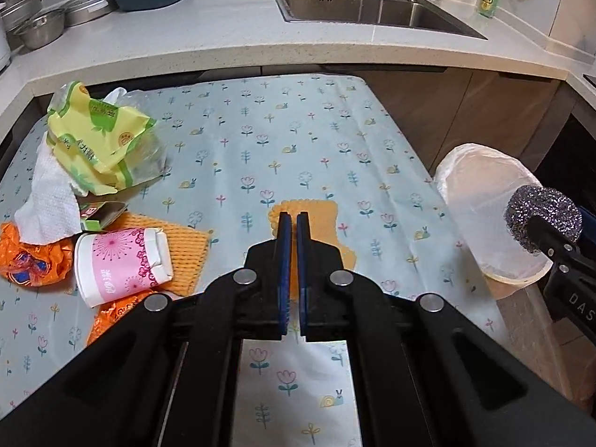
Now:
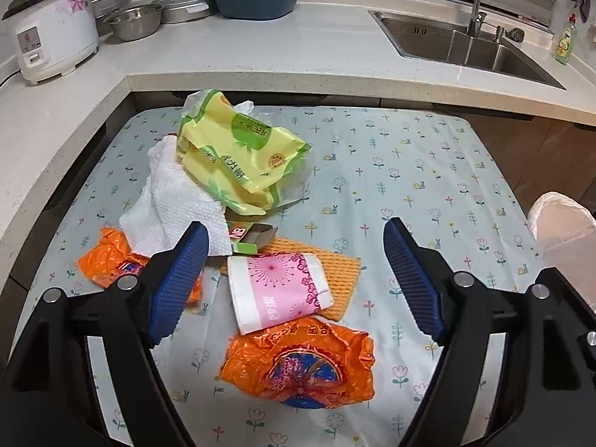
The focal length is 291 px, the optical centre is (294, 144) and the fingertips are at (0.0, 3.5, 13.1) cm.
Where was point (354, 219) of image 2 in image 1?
[212, 191]
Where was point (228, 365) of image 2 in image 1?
[89, 341]
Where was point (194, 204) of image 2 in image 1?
[54, 189]
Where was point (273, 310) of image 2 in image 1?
[109, 283]
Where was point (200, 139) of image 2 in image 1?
[61, 129]
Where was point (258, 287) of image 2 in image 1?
[97, 261]
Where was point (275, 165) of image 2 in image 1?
[124, 143]
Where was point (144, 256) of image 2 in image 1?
[29, 244]
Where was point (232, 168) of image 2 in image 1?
[84, 151]
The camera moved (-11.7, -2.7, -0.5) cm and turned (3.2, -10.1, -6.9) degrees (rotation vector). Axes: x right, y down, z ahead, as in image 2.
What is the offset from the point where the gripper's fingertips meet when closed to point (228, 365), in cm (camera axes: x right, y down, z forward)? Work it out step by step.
In image 1: (89, 341)
Lens distortion: too large to triangulate
Estimated depth ≈ 19.4 cm
Right of the camera ≈ -5.7 cm
Down from the camera ≈ 19.3 cm
From the fingertips = (right, down, depth) − fingertips = (-5.7, 19.3, 19.4) − (0.0, 3.5, 13.1) = (-5.7, 15.8, 6.3) cm
Between the fingers? no
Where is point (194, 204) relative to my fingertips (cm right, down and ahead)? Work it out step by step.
In image 1: (54, 189)
Lens distortion: too large to triangulate
Estimated depth ≈ 27.1 cm
Right of the camera ≈ -9.9 cm
Down from the camera ≈ 5.9 cm
From the fingertips = (right, down, depth) − fingertips = (-9.9, 5.9, 27.1) − (0.0, 3.5, 13.1) = (-9.9, 2.4, 14.0) cm
Between the fingers? no
